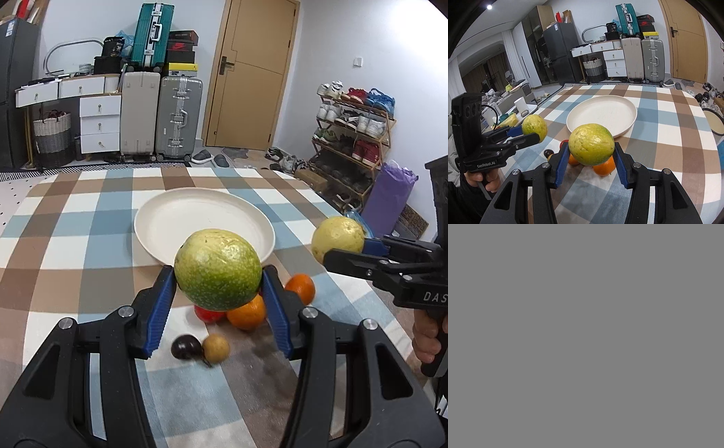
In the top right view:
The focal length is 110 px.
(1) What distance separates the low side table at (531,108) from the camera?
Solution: ~81.9 cm
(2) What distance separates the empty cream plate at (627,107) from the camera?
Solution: ~32.3 cm
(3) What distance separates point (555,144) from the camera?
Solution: ~28.0 cm
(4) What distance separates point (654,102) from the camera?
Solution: ~32.6 cm
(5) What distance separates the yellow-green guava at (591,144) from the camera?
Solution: ~10.0 cm
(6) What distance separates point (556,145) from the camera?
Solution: ~27.6 cm
